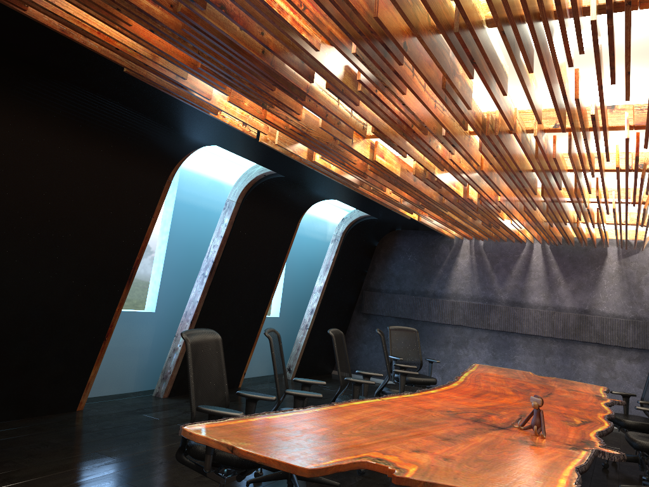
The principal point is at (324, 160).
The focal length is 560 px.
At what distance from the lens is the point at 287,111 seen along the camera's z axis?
4353 mm

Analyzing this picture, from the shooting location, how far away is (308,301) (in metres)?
11.7

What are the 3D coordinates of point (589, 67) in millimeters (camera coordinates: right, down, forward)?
(2127, -744, 4468)

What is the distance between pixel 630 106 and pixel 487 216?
395 centimetres

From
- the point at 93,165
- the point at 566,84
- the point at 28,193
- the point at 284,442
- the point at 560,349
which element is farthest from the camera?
the point at 560,349

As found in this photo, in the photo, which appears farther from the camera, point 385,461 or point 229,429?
point 229,429

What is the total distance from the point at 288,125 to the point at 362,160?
3.51ft

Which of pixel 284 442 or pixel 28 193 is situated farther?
pixel 28 193

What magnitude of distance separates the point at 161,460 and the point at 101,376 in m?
2.61

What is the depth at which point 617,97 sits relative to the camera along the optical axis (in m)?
4.99

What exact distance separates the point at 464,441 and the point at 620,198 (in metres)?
3.78

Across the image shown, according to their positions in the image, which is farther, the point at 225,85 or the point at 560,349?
the point at 560,349

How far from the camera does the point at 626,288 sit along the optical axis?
9500 millimetres

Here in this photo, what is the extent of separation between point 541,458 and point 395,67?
2.35 metres

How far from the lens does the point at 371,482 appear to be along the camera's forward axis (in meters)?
4.91

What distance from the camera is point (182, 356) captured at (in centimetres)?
746

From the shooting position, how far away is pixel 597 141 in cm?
422

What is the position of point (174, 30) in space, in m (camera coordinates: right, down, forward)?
(-0.85, -0.74, 3.16)

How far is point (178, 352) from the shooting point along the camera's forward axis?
739cm

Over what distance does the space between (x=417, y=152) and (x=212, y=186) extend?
454 centimetres

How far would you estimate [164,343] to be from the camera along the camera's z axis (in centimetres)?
801

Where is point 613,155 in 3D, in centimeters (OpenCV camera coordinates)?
(289, -4, 557)

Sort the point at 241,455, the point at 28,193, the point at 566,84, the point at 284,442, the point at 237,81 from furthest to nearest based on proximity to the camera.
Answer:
the point at 28,193 > the point at 237,81 > the point at 566,84 > the point at 284,442 > the point at 241,455
